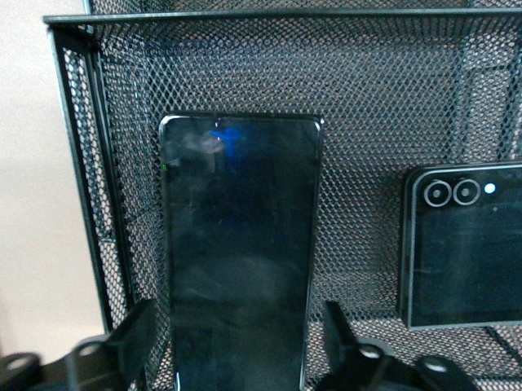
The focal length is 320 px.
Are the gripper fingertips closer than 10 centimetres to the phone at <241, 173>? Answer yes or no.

yes

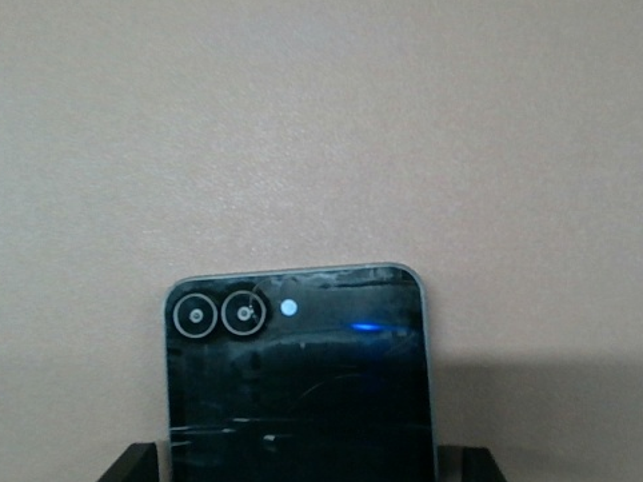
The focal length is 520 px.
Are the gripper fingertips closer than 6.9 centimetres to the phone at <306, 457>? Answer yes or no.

yes

